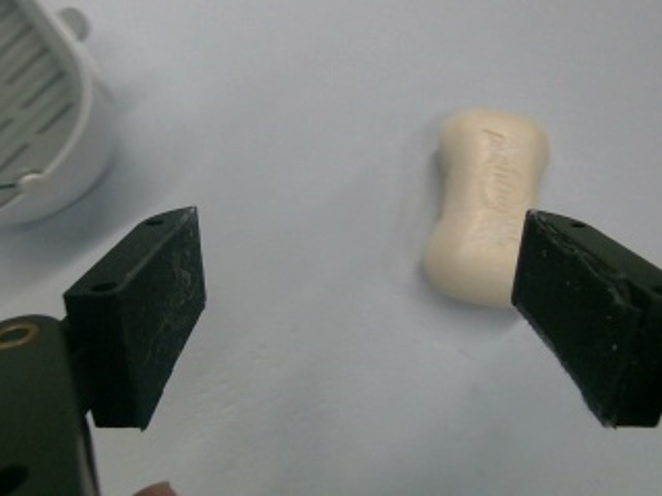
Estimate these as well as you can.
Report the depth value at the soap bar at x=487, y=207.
18.7 centimetres
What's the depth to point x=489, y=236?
18.3 centimetres
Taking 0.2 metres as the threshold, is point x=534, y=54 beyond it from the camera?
yes
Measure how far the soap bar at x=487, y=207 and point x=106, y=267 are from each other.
15.2 centimetres
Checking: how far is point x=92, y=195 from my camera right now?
22.0 centimetres
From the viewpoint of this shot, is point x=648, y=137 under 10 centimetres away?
no
